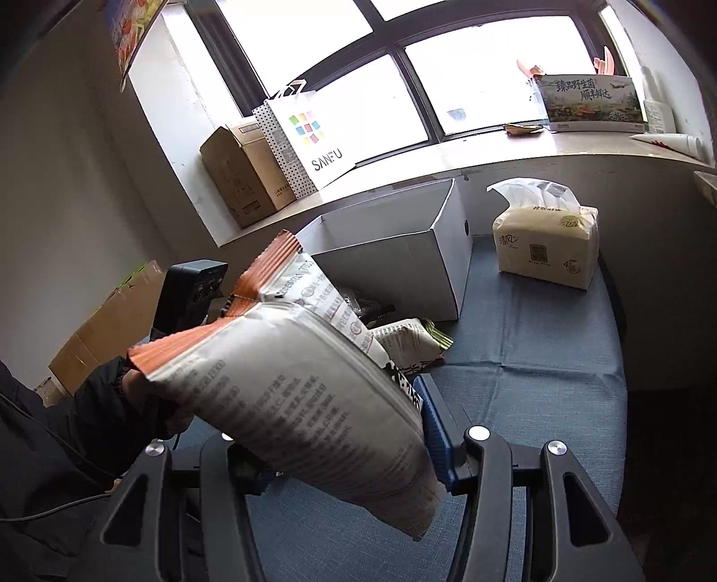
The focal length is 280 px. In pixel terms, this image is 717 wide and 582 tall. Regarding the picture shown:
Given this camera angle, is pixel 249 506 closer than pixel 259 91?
Yes

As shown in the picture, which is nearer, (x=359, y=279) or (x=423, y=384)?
(x=423, y=384)

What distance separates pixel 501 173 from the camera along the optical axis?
0.365 meters

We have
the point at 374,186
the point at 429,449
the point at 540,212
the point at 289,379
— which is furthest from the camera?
the point at 374,186

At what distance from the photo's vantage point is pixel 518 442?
173mm

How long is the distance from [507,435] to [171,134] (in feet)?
4.213

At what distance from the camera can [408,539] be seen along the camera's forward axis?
5.90 inches

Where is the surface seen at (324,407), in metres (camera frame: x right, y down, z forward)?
(-0.007, 0.024, 0.066)

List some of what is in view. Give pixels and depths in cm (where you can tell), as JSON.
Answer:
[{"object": "tissue pack", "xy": [546, 241], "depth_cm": 25.7}, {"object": "brown carton", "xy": [237, 179], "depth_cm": 86.8}, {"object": "SANFU paper bag", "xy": [308, 139], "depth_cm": 87.2}, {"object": "blue cloth", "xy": [537, 349], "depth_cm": 22.9}, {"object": "orange-edged bag", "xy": [329, 301], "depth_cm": 8.1}, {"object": "printed box", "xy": [591, 102]}]

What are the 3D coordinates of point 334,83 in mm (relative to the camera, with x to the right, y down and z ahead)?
(-81, -935, 852)

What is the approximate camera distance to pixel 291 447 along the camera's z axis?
62mm

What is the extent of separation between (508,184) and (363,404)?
0.332 m

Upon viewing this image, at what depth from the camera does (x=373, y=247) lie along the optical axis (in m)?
0.301

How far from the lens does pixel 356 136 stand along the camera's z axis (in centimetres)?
100.6

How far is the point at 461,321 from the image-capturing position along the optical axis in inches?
12.36

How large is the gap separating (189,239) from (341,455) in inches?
50.81

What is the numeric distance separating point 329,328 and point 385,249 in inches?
9.27

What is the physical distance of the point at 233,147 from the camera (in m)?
0.770
